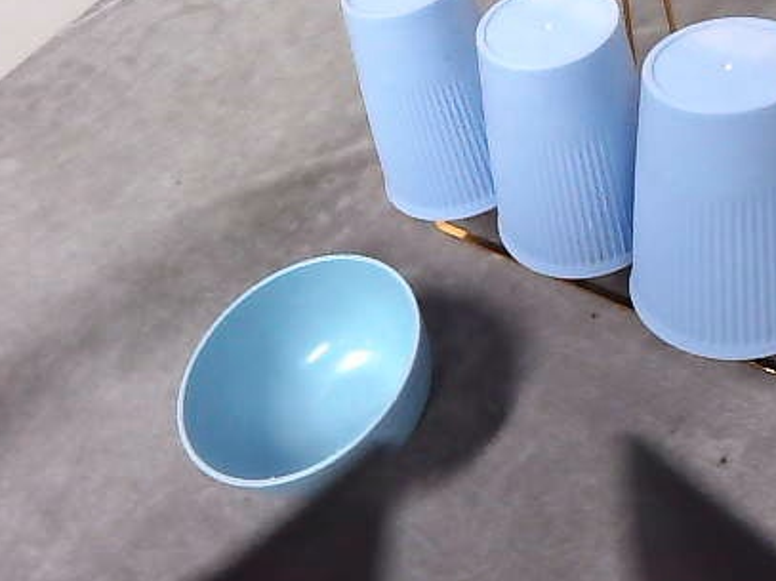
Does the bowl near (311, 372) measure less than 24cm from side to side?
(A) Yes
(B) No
(A) Yes
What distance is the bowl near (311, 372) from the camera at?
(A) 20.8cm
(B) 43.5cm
(B) 43.5cm
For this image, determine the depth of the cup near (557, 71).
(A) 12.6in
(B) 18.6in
(A) 12.6in
